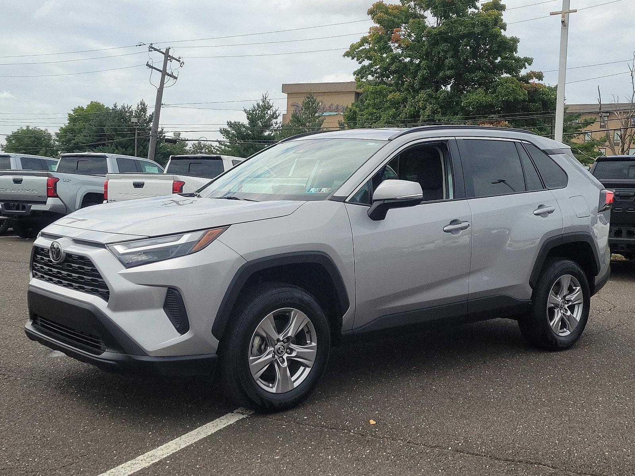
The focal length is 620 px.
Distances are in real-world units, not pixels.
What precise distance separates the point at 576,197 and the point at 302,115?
215 ft

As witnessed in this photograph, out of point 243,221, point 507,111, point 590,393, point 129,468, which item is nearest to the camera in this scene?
point 129,468

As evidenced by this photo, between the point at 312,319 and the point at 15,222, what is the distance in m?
11.9

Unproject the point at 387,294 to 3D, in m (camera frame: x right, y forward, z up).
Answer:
(0.47, 4.15, -0.38)

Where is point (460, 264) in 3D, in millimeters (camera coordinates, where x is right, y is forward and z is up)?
(1035, 4531, -194)

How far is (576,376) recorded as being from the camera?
15.4ft

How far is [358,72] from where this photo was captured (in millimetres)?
38531

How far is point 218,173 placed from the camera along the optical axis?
1277 cm

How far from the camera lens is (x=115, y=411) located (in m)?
3.75

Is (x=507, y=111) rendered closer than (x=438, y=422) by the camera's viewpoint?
No

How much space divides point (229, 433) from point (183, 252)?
1.04 metres

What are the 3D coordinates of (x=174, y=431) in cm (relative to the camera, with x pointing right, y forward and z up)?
(-80, 349, -108)

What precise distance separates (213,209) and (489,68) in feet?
108

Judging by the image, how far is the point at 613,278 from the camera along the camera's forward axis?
384 inches

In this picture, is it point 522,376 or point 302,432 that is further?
point 522,376

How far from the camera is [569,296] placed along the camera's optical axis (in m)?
5.44

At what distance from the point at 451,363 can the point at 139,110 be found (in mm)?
65445

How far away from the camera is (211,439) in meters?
3.39

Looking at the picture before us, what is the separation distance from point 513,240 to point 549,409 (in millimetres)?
1397

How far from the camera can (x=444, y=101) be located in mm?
33781

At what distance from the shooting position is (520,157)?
532cm

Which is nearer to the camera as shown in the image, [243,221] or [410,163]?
[243,221]

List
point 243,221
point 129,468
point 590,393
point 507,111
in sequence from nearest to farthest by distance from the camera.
point 129,468 → point 243,221 → point 590,393 → point 507,111
